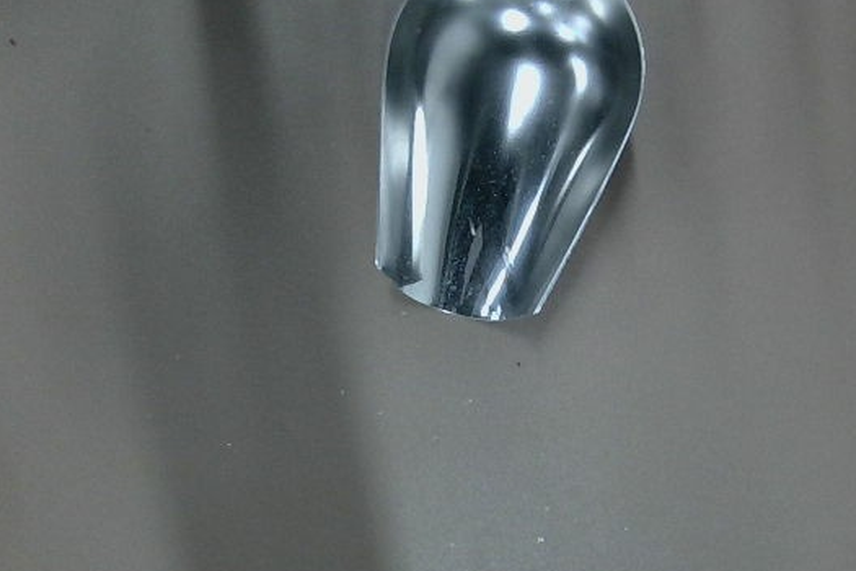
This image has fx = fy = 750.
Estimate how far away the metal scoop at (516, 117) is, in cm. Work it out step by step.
True size ≈ 9.7 cm
Edge pixels: (382, 112), (633, 123)
Size in the image = √((633 - 382)² + (123 - 112)²) = 251 px
Distance = focal length · true size / size in the image = 750 · 9.7 / 251 = 29.0 cm
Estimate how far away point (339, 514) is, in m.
0.331
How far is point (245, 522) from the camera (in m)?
0.329
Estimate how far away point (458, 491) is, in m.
0.332
